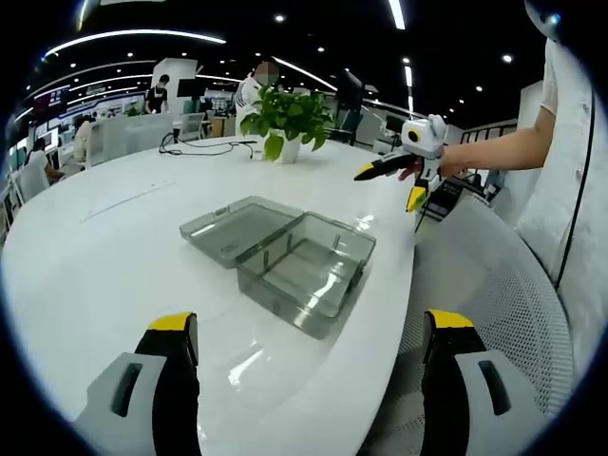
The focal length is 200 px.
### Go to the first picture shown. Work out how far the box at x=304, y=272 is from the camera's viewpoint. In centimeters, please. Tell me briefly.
The camera is 25.9 cm from the box at x=304, y=272.

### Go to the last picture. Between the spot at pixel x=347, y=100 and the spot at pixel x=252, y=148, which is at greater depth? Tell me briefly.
The farther one is the spot at pixel x=347, y=100.

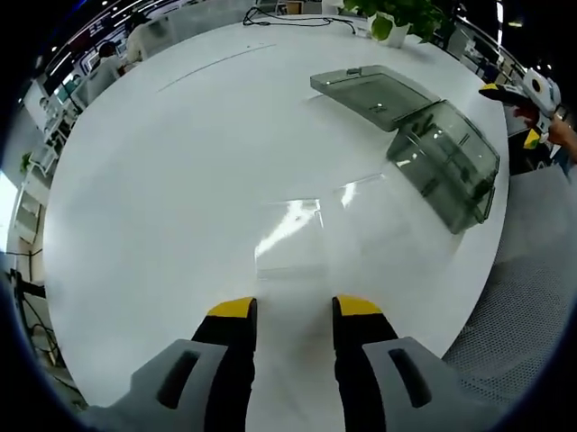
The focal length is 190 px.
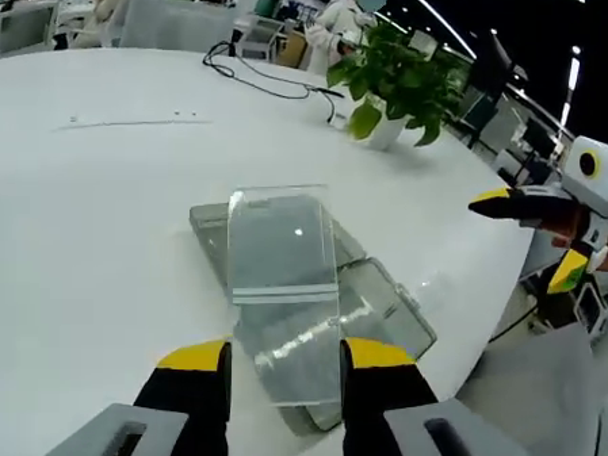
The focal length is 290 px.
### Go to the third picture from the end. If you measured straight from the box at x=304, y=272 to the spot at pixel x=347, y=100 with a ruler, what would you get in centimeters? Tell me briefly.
The distance is about 204.4 cm.

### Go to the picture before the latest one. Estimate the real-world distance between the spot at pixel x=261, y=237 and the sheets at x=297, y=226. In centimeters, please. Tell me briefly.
Estimated: 2.8 cm.

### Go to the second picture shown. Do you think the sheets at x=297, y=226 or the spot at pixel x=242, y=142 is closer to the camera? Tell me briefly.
Should be the sheets at x=297, y=226.

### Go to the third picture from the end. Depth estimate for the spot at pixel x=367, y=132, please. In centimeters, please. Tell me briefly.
It's 496.6 cm away.

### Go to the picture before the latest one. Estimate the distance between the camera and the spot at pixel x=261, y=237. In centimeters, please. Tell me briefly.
The camera is 13.9 cm from the spot at pixel x=261, y=237.

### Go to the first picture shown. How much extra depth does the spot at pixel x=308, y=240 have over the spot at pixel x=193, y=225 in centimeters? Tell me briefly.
The spot at pixel x=308, y=240 is 7.1 cm farther back.

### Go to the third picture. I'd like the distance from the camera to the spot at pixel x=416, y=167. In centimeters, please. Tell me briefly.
The camera is 75.2 cm from the spot at pixel x=416, y=167.

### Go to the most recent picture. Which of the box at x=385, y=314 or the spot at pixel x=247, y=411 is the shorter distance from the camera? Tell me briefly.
It's the spot at pixel x=247, y=411.

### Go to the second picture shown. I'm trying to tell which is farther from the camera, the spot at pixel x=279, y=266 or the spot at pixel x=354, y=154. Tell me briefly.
I'd go with the spot at pixel x=354, y=154.

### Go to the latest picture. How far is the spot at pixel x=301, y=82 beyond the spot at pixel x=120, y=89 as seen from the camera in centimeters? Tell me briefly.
Roughly 50.2 cm.

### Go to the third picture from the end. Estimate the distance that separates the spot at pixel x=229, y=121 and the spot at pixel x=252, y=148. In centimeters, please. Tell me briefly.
399.9 cm or so.

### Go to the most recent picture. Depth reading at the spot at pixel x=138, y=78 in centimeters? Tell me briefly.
52.9 cm.

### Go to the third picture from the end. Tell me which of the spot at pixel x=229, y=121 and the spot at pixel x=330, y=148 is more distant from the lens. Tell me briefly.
That would be the spot at pixel x=229, y=121.

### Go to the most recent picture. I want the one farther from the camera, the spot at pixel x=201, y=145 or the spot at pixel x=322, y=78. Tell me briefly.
It would be the spot at pixel x=322, y=78.

